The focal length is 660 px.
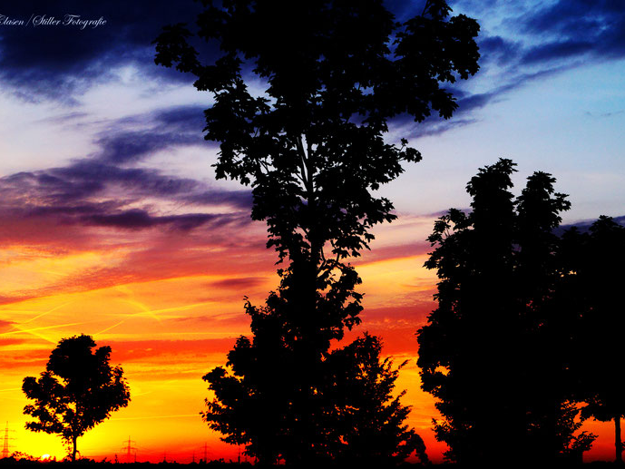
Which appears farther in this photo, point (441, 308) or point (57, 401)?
point (57, 401)

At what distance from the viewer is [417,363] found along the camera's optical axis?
39995mm

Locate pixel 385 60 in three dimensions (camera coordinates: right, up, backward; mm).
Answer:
(2499, 5987, -22529)

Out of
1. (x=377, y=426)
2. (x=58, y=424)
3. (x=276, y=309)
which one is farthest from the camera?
(x=58, y=424)

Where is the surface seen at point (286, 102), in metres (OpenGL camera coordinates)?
(-0.90, 4.58, -22.74)

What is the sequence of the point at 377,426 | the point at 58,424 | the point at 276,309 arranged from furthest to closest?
the point at 58,424 > the point at 377,426 > the point at 276,309

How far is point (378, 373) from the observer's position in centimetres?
4329

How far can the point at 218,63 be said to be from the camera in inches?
924

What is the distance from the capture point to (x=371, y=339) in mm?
22680

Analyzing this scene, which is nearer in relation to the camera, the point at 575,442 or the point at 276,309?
the point at 276,309

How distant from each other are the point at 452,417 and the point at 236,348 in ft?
67.1

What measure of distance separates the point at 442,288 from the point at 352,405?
1991 cm

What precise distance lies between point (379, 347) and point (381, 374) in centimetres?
1961

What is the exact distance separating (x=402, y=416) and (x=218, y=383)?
1972 centimetres

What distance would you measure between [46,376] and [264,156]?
147 ft

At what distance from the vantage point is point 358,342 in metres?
22.4

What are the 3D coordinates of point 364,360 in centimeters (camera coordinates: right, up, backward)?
(182, -443, -2306)

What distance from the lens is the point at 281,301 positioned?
22450 millimetres

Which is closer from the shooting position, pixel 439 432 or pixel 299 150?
pixel 299 150

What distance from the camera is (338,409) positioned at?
23.7 meters

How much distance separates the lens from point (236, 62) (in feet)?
77.3

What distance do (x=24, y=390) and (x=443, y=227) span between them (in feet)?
132

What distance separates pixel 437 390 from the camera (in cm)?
3938
